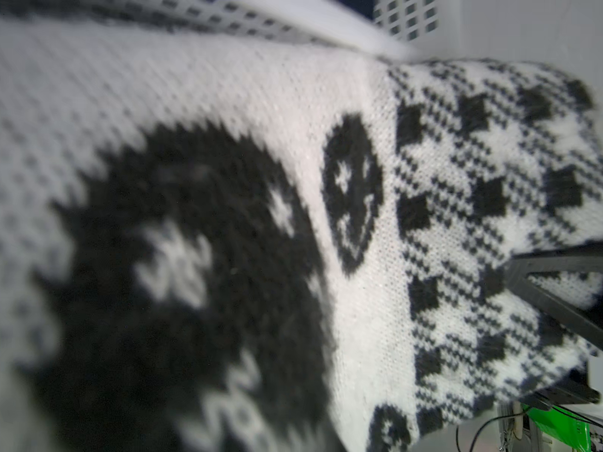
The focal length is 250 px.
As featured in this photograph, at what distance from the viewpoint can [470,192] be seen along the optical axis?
0.154m

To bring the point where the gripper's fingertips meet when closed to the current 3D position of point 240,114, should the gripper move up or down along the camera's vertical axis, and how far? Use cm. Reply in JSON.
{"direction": "up", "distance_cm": 8.4}

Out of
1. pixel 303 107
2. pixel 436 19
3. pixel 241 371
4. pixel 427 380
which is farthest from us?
pixel 436 19

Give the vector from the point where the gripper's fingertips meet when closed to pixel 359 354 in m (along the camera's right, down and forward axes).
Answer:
(0.042, 0.019, 0.053)

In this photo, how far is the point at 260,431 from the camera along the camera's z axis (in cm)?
6.2

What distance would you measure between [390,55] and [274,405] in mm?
178

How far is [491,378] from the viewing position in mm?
186

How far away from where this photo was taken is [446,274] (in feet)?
0.535

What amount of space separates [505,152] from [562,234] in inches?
2.11

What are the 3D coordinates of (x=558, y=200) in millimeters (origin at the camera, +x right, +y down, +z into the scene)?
(139, -13, 153)

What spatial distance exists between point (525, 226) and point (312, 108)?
0.137 meters

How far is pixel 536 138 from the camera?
15.4 centimetres

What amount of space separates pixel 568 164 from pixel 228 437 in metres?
0.203

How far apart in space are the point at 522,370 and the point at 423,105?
0.577 feet

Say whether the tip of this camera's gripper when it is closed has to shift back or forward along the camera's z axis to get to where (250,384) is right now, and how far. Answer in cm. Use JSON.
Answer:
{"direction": "back", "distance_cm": 2.7}

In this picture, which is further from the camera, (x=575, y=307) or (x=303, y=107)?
(x=575, y=307)

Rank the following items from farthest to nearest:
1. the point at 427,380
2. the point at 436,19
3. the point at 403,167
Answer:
the point at 436,19 → the point at 427,380 → the point at 403,167

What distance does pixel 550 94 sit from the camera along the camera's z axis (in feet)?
0.512

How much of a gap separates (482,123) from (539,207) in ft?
0.173

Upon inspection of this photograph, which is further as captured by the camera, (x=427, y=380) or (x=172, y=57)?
(x=427, y=380)

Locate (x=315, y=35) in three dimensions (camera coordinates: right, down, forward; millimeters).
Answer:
(6, -88, 124)

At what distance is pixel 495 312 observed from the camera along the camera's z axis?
174mm

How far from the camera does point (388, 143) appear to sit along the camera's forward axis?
5.84 inches

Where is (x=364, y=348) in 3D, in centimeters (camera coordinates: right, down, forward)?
(3.5, 6.6, 15.2)

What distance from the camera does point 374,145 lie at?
14.3 cm

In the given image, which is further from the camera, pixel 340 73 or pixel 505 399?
pixel 505 399

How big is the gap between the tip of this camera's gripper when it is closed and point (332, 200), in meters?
0.071
